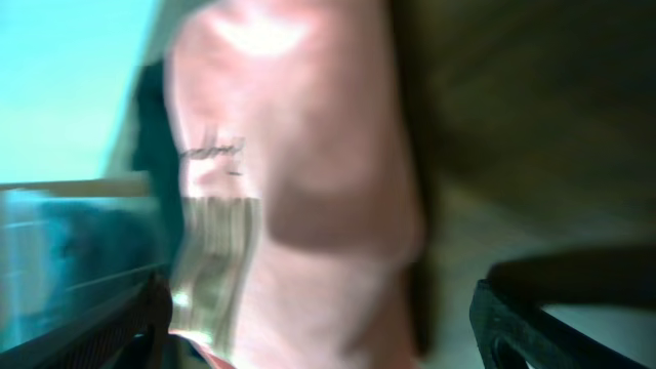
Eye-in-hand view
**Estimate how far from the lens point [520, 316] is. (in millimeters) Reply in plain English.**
Somewhere near 72 mm.

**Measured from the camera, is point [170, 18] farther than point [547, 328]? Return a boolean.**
True

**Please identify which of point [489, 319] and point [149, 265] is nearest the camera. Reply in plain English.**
It's point [489, 319].

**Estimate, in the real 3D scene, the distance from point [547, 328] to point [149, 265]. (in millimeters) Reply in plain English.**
Just about 388 mm.

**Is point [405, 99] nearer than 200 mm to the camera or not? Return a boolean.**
True

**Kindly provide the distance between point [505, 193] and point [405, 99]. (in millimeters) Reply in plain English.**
About 42 mm apart.

